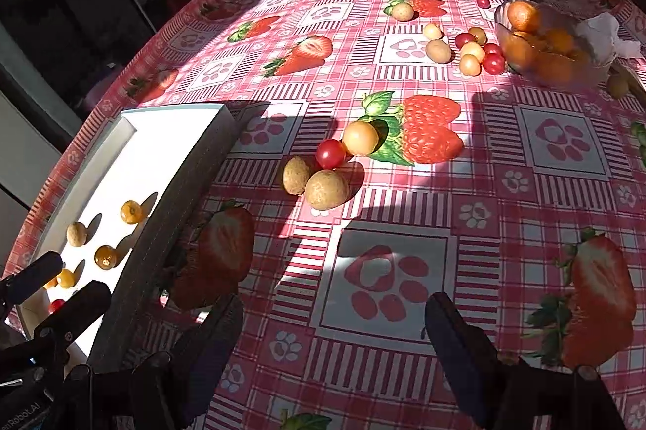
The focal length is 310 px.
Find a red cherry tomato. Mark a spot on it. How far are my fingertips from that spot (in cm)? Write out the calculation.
Where the fingertips would meet: pixel (334, 303), depth ≈ 12.9 cm
Red cherry tomato: pixel (330, 153), depth ≈ 19.7 cm
Ahead = object depth − fingertip depth = 19.7 − 12.9 = 6.8 cm
Right of the fingertips ≈ -0.2 cm
Down from the fingertips ≈ -8.0 cm
Straight-line distance = √(ahead² + right² + down²) = √(6.8² + (-0.2)² + (-8.0)²) = 10.5 cm
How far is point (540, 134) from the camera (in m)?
0.182
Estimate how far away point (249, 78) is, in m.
0.310
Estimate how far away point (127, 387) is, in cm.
6.0
